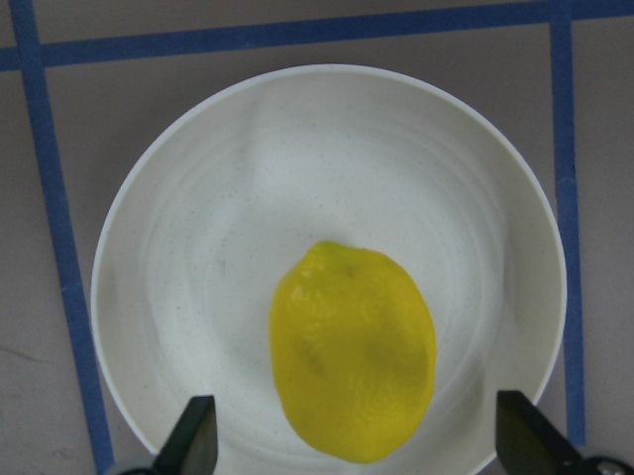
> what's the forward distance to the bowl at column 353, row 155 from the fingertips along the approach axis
about 2.1 inches
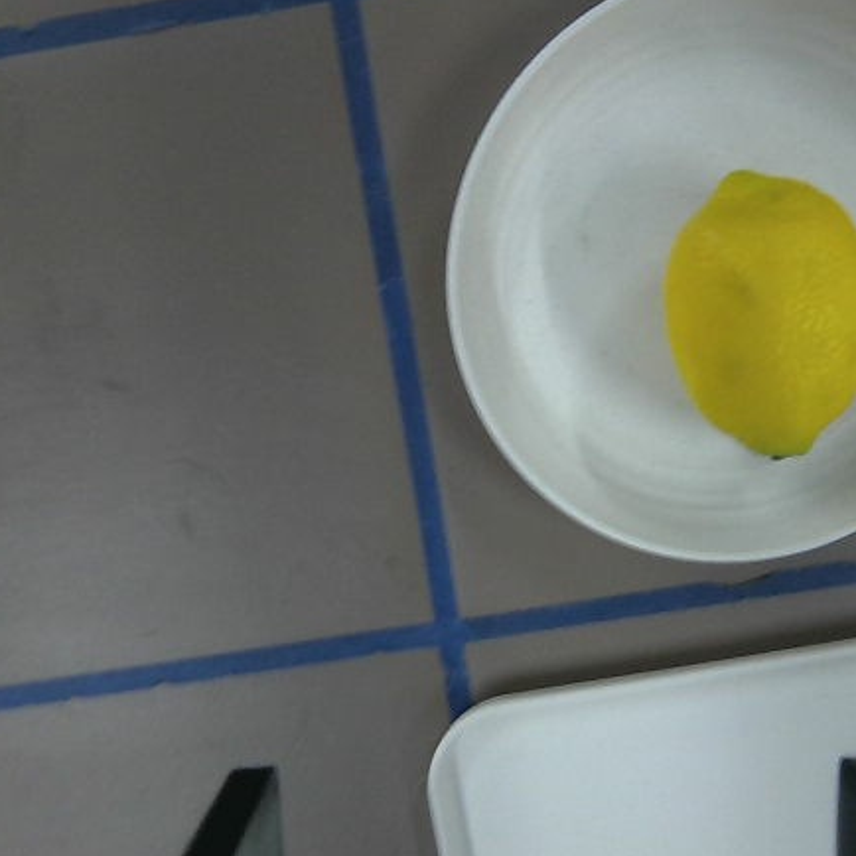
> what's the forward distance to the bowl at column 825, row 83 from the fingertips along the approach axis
about 6.9 inches
